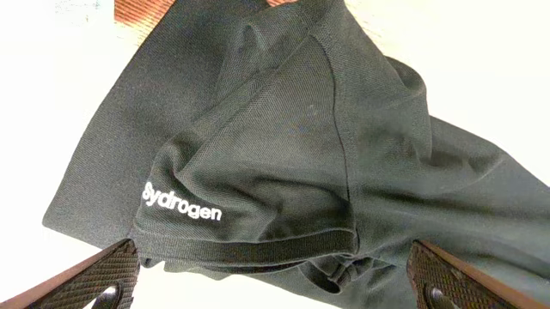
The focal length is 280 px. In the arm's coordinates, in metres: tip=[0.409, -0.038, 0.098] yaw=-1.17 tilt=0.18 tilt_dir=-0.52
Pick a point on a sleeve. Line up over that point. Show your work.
Sleeve: at (257, 172)
Where the gripper would land: (252, 156)
Error right in the image ≈ 0.003 m
Error up in the image ≈ -0.013 m
Image right, in the arm's axes = (cos(yaw), sin(yaw)) = (cos(-1.17), sin(-1.17)) = (0.390, -0.921)
Image up, in the arm's axes = (-sin(yaw), cos(yaw)) = (0.921, 0.390)
Move = error right × image right + error up × image up = 0.003 × (0.390, -0.921) + (-0.013) × (0.921, 0.390) = (-0.011, -0.008) m
Goal = tip + move = (0.409, -0.038) + (-0.011, -0.008) = (0.398, -0.046) m
Distance to move = √((-0.011)² + (-0.008)²) = 0.014 m
Lined up already (within 0.02 m)? 0.014 < 0.02, so yes
